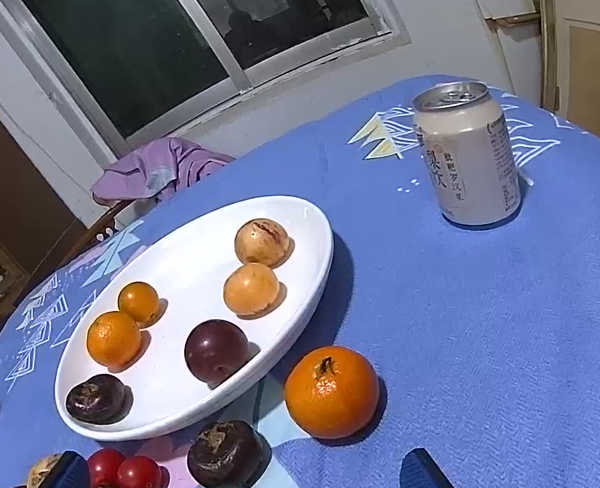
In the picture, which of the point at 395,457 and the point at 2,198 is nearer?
the point at 395,457

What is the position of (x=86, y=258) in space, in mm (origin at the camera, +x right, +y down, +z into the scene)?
(-359, 11, 634)

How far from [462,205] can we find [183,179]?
0.94 metres

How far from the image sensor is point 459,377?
186mm

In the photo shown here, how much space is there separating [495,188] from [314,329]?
15.4 centimetres

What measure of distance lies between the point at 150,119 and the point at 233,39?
1.458 ft

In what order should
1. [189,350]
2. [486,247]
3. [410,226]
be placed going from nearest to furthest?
1. [189,350]
2. [486,247]
3. [410,226]

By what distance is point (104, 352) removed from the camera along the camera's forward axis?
292mm

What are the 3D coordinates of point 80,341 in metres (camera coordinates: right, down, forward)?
(-0.202, 0.083, 0.334)

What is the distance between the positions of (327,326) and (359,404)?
0.287 ft

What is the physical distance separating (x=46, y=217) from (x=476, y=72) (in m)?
1.60

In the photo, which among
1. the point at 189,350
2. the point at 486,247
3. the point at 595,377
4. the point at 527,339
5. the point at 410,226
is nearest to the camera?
the point at 595,377

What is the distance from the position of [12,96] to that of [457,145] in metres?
1.56

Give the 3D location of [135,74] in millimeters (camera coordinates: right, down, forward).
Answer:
(-580, -669, 1380)

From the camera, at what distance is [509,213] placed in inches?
10.34

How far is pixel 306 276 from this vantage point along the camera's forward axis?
0.966ft

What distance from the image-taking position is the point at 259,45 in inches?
52.88

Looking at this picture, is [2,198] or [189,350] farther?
[2,198]

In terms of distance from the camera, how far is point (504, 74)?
126.3cm

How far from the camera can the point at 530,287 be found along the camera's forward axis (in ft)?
0.69

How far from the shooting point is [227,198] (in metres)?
0.51

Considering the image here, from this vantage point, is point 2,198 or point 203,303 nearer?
point 203,303

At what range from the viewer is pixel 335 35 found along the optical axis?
1.33 meters
